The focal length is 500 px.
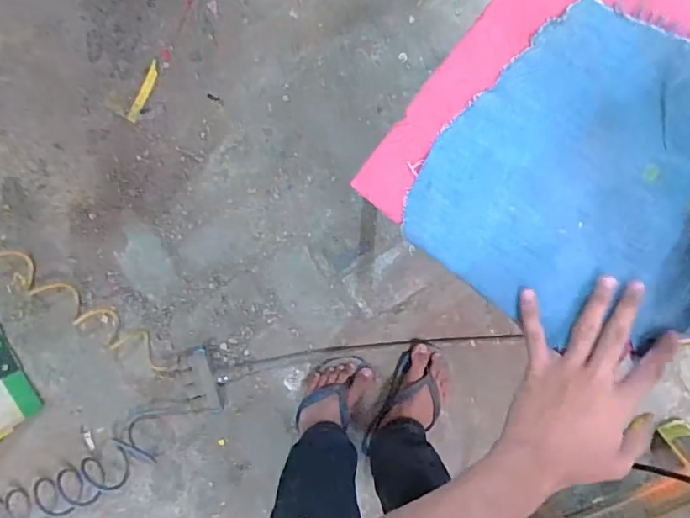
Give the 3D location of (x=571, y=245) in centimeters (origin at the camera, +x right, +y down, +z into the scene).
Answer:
(18.6, -1.1, 41.7)

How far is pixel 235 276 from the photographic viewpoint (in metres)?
0.938

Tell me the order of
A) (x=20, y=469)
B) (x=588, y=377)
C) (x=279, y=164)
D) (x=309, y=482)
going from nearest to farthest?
(x=588, y=377)
(x=309, y=482)
(x=279, y=164)
(x=20, y=469)

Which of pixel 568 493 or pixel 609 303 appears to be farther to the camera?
pixel 568 493

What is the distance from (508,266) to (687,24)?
23.0 cm

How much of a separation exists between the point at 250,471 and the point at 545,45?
88.8 cm

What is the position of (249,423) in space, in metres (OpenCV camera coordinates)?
(-0.185, 0.317, 0.965)

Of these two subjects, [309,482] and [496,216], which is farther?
[309,482]

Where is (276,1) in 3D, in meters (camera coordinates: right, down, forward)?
(-0.122, -0.455, 0.884)

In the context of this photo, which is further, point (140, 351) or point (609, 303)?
point (140, 351)

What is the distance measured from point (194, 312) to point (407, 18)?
25.86 inches

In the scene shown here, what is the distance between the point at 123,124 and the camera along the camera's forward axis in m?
0.937

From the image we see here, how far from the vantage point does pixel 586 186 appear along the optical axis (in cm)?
41.3

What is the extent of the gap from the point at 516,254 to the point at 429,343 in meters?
0.527

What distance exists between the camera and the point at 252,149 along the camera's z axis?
0.917 m

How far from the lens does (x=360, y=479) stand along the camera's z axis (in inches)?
36.78

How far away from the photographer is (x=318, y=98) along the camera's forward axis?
90.2 centimetres

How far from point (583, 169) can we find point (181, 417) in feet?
2.778

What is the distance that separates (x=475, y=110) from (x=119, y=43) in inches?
30.70

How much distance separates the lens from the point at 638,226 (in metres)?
0.413

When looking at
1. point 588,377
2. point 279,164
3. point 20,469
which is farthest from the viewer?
point 20,469

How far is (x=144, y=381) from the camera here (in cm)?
96.1

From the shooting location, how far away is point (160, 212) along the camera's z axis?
945 millimetres
